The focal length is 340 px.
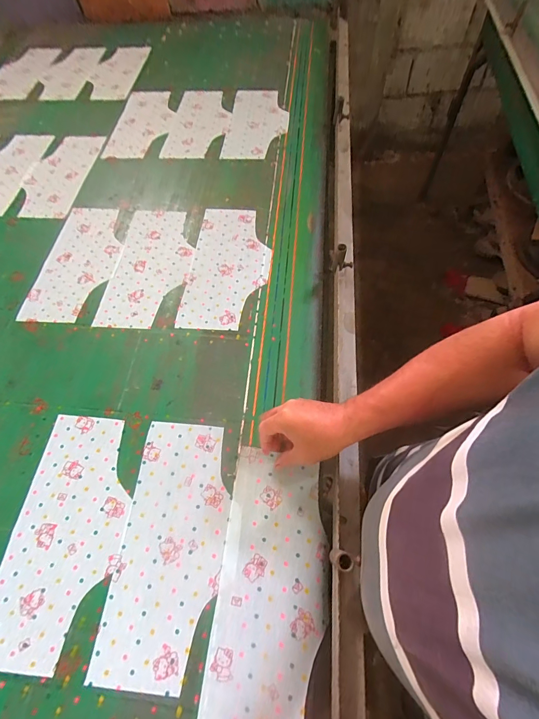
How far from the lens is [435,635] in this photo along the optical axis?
27.0cm

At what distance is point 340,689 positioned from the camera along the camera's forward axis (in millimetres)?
395

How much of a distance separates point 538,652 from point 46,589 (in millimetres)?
551

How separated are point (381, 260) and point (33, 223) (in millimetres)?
1625

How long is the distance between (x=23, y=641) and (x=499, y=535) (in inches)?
22.55

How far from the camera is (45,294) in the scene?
0.718 meters

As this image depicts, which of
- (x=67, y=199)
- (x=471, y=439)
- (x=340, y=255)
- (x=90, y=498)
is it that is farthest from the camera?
(x=67, y=199)

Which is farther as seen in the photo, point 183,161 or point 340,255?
point 183,161

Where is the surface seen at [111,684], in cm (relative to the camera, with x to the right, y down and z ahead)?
(-19.1, 39.4, 41.5)

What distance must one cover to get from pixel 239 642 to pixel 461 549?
32.3 centimetres

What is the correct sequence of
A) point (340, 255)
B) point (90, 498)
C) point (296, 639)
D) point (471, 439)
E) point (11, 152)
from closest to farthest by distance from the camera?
point (471, 439)
point (296, 639)
point (90, 498)
point (340, 255)
point (11, 152)

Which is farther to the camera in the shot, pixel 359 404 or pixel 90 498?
pixel 90 498

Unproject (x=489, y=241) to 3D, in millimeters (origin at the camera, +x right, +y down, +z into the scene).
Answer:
(1192, -638, 1859)

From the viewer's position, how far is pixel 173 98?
105.7cm

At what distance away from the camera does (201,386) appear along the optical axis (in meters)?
0.594

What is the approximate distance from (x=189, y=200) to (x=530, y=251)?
124.2 cm

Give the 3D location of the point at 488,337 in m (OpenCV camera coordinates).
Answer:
(0.248, -0.025, 0.389)

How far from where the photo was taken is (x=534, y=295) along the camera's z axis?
3.554 feet

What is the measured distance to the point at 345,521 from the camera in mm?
493

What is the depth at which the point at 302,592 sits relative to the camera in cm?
45.2

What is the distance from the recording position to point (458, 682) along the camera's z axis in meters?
0.246

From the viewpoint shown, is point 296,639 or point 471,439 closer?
point 471,439

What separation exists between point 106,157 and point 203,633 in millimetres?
1091
